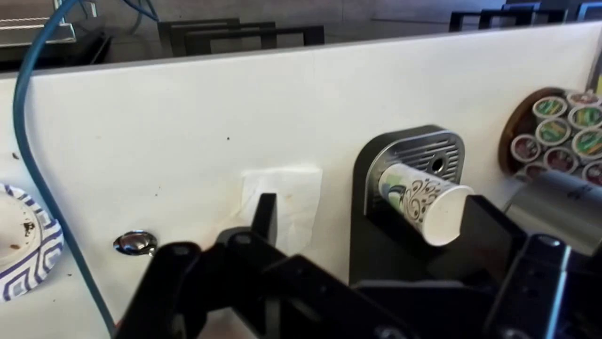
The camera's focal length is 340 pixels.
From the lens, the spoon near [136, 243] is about 42 cm away.
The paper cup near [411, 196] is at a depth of 46 cm.
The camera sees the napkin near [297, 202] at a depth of 52 cm.
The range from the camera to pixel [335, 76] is 47 cm.
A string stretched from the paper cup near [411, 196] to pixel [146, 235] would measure 34 cm.
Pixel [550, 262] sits 10 cm from the camera.
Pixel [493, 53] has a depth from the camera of 57 cm.
